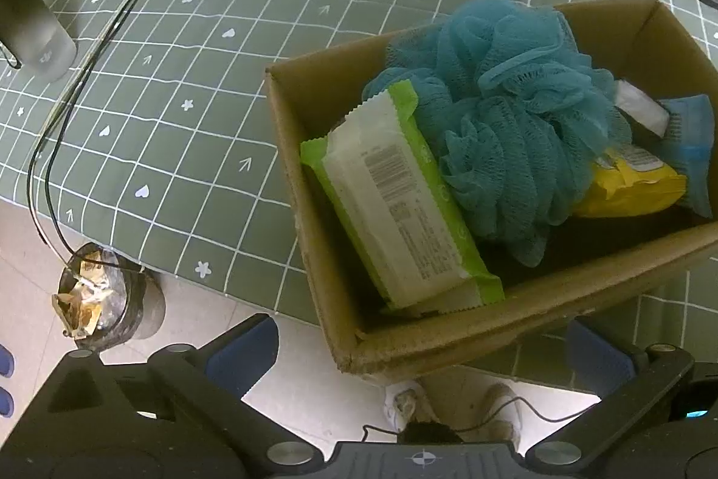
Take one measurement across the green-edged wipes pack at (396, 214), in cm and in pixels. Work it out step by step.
Actual size: about 5.2 cm
Edges: (348, 236), (448, 191)
Size in pixels = sqrt((448 - 348)^2 + (236 - 191)^2) = 110 px
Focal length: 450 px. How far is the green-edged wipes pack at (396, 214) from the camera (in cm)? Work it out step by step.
Distance from the camera = focal length * actual size / size in pixels = 450 * 5.2 / 110 = 21.3 cm
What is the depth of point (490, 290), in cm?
21.9
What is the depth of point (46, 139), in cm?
39.0
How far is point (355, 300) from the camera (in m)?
0.23
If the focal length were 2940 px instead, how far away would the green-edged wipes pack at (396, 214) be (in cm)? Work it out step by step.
Distance from the camera = focal length * actual size / size in pixels = 2940 * 5.2 / 110 = 139.0 cm
